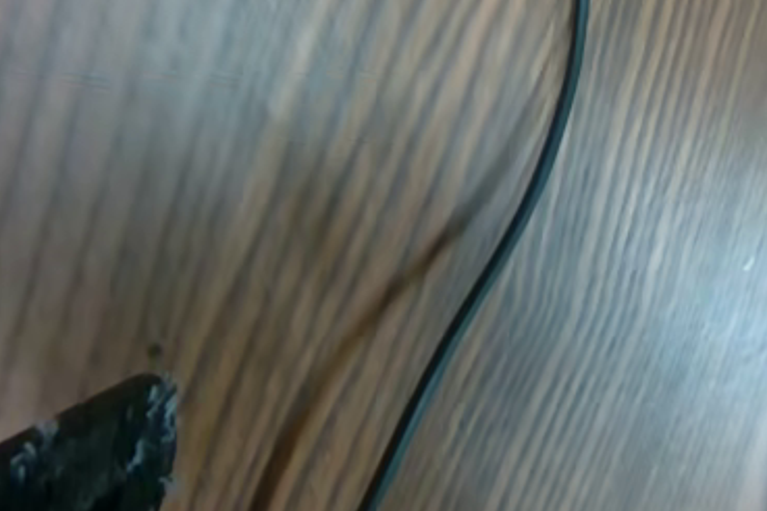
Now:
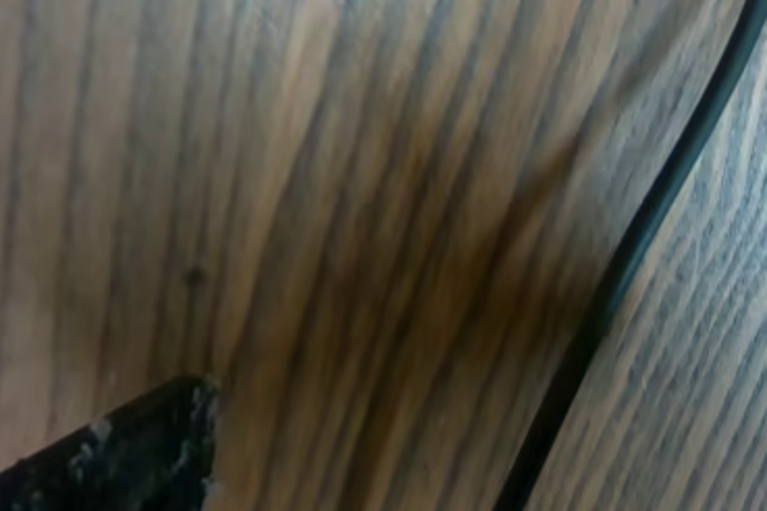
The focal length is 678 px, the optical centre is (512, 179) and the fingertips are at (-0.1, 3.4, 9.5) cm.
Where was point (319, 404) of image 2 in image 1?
[237, 445]
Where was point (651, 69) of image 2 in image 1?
[474, 218]
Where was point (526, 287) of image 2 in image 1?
[390, 361]
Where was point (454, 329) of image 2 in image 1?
[339, 390]
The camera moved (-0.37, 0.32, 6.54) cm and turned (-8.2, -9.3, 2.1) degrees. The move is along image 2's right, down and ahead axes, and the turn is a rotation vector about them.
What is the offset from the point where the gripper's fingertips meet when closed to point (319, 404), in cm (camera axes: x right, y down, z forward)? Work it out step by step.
Match in image 1: (237, 445)
Lens distortion: small
With the camera's turn undone = (237, 445) rotated by (8.2, 9.3, -2.1) degrees = (374, 335)
Parallax in y = 335 - 404 = -69 px
Pixels from centre = 335 - 179 = 156 px
Depth = (focal length * move down - pixels from centre * move ahead) / parallax = (678 * 0.32 - 156 * 6.54) / (-69) = (216.96 - 1020.24) / (-69) = -803.28 / (-69) = 11.6 cm
Right of the camera = (x - centre x) * depth / focal length = (319 - 512) * 11.6 / 678 = -3.3 cm
Down from the camera = (y - centre y) * depth / focal length = (404 - 179) * 11.6 / 678 = 3.8 cm
From the fingertips = (right, down, depth) - fingertips = (-3.3, 3.8, 11.6) - (-0.1, 3.4, 9.5) = (-3.2, 0.4, 2.1) cm
Between the fingers? no
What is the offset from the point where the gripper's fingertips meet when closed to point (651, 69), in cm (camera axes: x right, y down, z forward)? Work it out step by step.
Match in image 1: (474, 218)
Lens distortion: small
With the camera's turn undone = (474, 218) rotated by (8.2, 9.3, -2.1) degrees = (584, 120)
Parallax in x = 584 - 651 = -67 px
Pixels from centre = 584 - 512 = 72 px
Depth = (focal length * move right - pixels from centre * move ahead) / parallax = (678 * (-0.37) - 72 * 6.54) / (-67) = (-250.86 - 470.88) / (-67) = -721.74 / (-67) = 10.8 cm
Right of the camera = (x - centre x) * depth / focal length = (651 - 512) * 10.8 / 678 = 2.2 cm
Down from the camera = (y - centre y) * depth / focal length = (69 - 179) * 10.8 / 678 = -1.8 cm
From the fingertips = (right, down, depth) - fingertips = (2.2, -1.8, 10.8) - (-0.1, 3.4, 9.5) = (2.3, -5.2, 1.3) cm
Between the fingers? no
